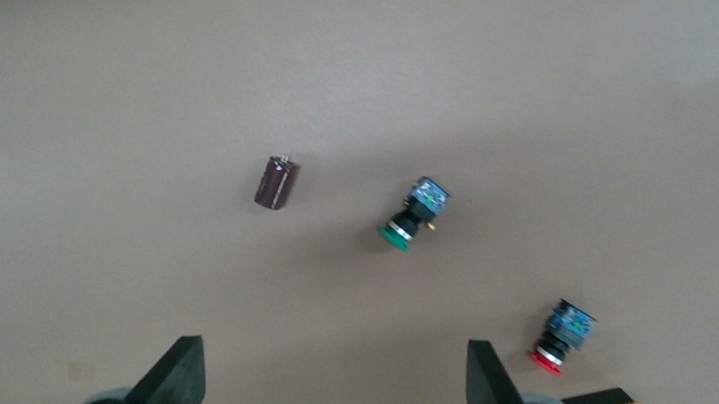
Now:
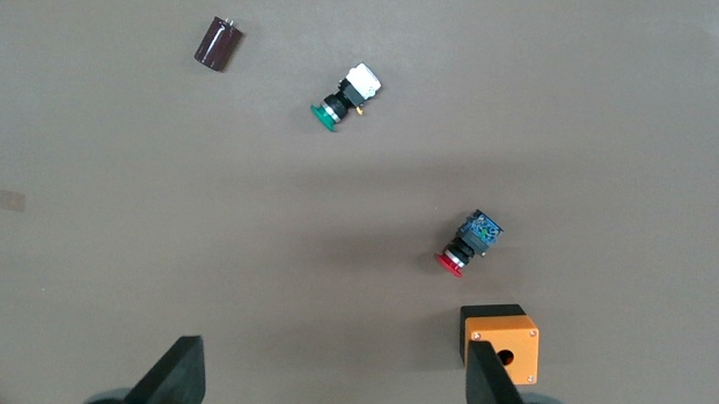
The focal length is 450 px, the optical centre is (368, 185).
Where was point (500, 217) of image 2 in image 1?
[587, 302]
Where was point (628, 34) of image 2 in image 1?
[684, 100]
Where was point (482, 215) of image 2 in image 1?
[571, 308]
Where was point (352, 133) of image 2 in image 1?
[426, 248]
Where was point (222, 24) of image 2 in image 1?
[278, 164]
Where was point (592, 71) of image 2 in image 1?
[654, 142]
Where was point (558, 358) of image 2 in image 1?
out of view
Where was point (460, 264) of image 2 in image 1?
[556, 362]
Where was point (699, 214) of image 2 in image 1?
out of view
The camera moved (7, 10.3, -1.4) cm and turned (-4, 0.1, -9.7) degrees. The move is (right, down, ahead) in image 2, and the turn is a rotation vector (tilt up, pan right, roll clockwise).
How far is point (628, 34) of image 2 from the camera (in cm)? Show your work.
In image 1: (684, 100)
Lens distortion: small
Corrected for the turn = (684, 100) rotated by (4, -0.1, 9.7) degrees = (699, 123)
Parallax in y = 123 - 34 = 89 px
Pixels from centre = 123 - 185 = -62 px
Depth = (focal length * move down - pixels from centre * move ahead) / parallax = (450 * 10.3 - (-62) * (-1.4)) / 89 = (4635 - 86.8) / 89 = 4548.2 / 89 = 51.1 cm
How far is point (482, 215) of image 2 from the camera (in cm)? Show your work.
In image 1: (571, 308)
Lens distortion: small
Corrected for the turn = (571, 308) rotated by (4, -0.1, 9.7) degrees = (546, 306)
Parallax in y = 306 - 215 = 91 px
Pixels from centre = 306 - 185 = 121 px
Depth = (focal length * move down - pixels from centre * move ahead) / parallax = (450 * 10.3 - 121 * (-1.4)) / 91 = (4635 - (-169.4)) / 91 = 4804.4 / 91 = 52.8 cm
